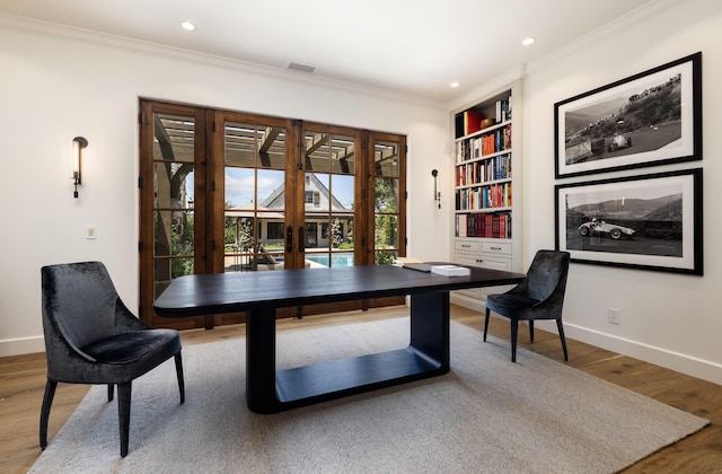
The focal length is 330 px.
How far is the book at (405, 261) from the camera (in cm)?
298.6
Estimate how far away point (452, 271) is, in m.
2.332
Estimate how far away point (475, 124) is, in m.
4.617
